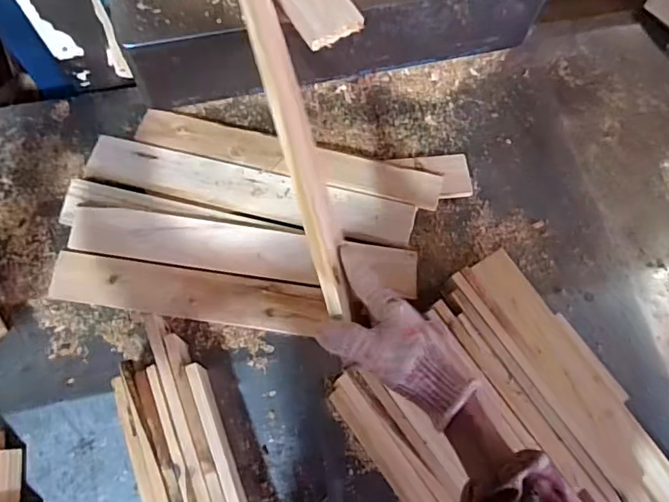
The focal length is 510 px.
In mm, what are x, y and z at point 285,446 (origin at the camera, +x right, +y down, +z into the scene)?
(-63, 254, 667)

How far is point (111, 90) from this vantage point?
83.9cm

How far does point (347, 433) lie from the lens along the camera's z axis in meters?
0.68

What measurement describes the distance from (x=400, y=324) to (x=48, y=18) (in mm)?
641

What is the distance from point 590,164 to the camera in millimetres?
836

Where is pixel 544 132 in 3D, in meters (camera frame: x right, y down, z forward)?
(0.351, -0.197, 0.855)

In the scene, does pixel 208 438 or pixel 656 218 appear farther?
pixel 656 218

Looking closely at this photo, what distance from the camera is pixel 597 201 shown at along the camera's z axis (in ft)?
2.67

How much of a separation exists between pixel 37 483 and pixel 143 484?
16.8cm

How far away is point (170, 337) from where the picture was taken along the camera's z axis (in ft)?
2.12

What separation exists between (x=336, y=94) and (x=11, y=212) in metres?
0.53

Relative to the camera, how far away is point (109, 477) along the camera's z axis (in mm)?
652

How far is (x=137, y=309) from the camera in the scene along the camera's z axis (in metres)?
0.72

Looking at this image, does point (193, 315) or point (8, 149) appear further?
point (8, 149)

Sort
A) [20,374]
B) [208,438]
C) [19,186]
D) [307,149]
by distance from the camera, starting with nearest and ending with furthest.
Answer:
[307,149]
[208,438]
[20,374]
[19,186]

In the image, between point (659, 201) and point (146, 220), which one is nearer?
point (146, 220)

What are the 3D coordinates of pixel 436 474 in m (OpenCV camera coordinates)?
(0.119, 0.262, 0.602)

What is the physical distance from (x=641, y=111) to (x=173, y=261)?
803 mm

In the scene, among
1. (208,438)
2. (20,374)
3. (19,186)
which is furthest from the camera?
(19,186)

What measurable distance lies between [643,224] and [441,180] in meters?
0.33

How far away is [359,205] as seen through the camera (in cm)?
75.9

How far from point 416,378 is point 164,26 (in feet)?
1.53

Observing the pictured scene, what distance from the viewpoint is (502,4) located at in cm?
64.7
